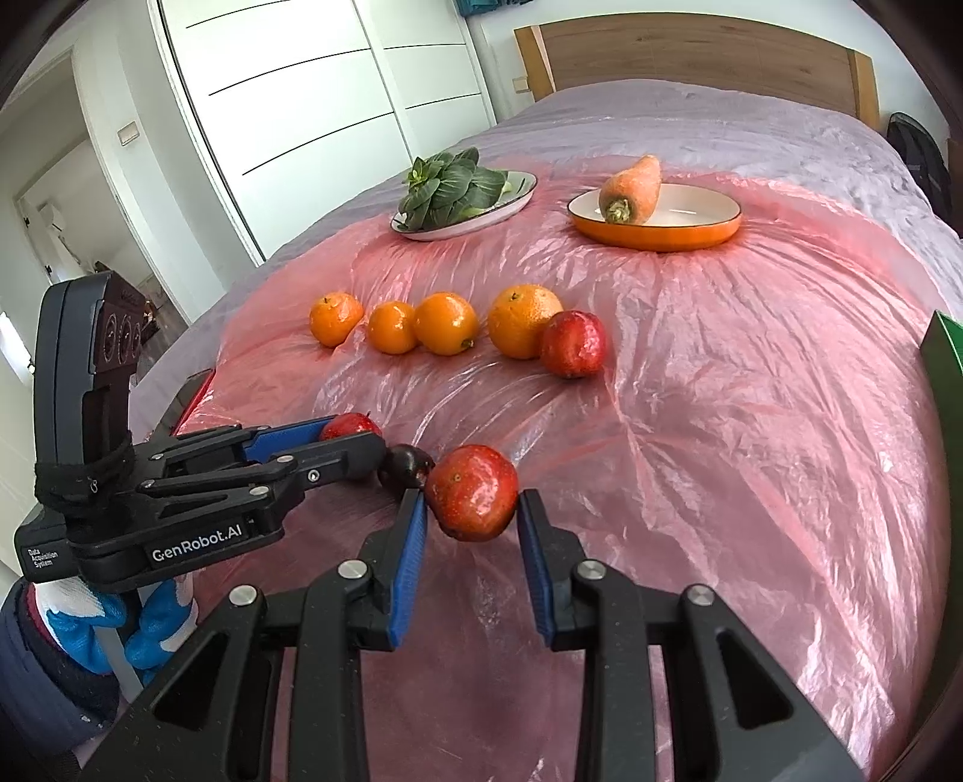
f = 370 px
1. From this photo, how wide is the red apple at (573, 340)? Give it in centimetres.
3.1 cm.
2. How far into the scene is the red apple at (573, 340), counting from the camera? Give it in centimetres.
16.6 cm.
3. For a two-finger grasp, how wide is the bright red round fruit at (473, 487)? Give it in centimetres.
3.0 cm.
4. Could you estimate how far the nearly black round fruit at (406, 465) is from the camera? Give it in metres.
0.156 m.
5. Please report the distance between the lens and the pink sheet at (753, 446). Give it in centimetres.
11.2 cm.
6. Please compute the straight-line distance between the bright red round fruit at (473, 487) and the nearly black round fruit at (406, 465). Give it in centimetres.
5.4 cm.
